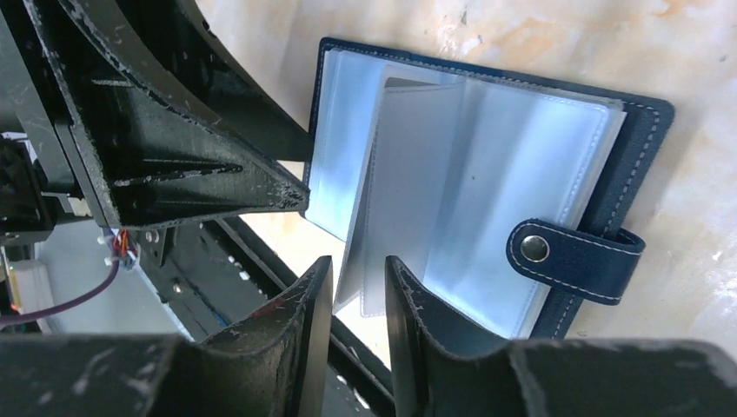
> Of the point at column 305, row 221 and the point at column 430, row 241, which has the smaller depth?
The point at column 430, row 241.
> In three-dimensional space, how far apart are the point at column 122, row 167 and the point at column 225, row 250? Roughly is fine. Spell it out.
Sixteen centimetres.
> Estimate depth: the point at column 515, row 189. Roughly is fine. Spell it out.
Fourteen centimetres.
> So how far is the point at column 484, row 96 from the point at column 515, row 189? Roughly is fine. Spell it out.
Four centimetres.
> I'd like the distance from the camera to the point at column 477, row 259. Roughly is fine. Spell it out.
Sixteen centimetres.
> Let me know the depth of the point at column 122, row 167. Roughly is fine. Spell it out.
Fifteen centimetres.
> How far back from the lens is the point at column 225, row 250? Roughly is fine. Spell it out.
Thirty centimetres.
